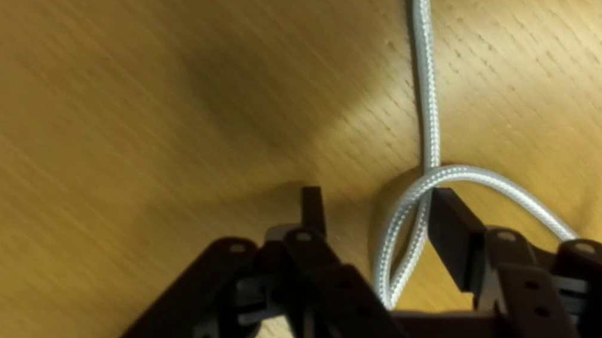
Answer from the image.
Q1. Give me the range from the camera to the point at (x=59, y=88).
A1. 16.4 centimetres from the camera.

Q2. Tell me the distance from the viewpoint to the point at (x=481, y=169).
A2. It's about 17.4 centimetres away.

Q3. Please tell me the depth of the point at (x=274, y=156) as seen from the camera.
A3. Estimated at 17.2 centimetres.

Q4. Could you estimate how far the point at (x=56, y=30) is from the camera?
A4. Estimated at 15.9 centimetres.

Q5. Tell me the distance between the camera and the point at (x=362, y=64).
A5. 16.6 centimetres from the camera.

